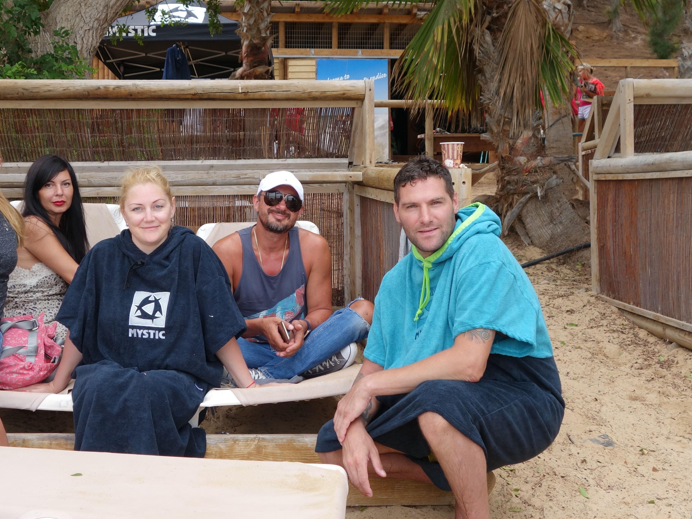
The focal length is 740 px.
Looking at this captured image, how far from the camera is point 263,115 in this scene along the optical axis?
4.35 m

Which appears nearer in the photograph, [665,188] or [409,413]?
[409,413]

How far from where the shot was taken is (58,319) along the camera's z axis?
2.77 m

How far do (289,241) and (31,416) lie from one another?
5.18 ft

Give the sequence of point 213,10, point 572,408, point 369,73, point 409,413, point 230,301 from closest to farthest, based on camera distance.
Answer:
1. point 409,413
2. point 230,301
3. point 572,408
4. point 213,10
5. point 369,73

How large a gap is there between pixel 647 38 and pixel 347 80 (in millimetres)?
25085

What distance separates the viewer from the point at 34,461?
219cm

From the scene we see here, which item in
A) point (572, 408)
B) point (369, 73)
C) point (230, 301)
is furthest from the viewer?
point (369, 73)

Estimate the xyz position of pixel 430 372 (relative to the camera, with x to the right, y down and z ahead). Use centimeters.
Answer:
(26, 36, 241)

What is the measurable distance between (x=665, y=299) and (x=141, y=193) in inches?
130

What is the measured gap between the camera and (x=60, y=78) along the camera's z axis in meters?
5.10

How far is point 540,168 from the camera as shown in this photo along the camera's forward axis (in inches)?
245

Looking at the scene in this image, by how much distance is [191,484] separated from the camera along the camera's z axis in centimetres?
207

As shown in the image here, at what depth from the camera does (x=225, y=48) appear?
33.8 ft

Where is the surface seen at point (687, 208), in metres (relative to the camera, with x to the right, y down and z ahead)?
(1.91, -0.29, 4.30)

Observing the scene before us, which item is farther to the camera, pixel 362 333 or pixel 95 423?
pixel 362 333

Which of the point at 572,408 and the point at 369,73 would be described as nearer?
the point at 572,408

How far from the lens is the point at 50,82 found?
3.88 meters

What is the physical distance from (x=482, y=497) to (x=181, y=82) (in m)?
2.77

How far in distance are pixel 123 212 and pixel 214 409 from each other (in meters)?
1.48

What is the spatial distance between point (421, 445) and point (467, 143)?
9.06 meters

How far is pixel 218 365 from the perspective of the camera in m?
2.87

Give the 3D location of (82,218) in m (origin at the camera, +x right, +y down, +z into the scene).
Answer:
(-1.26, -0.20, 3.45)
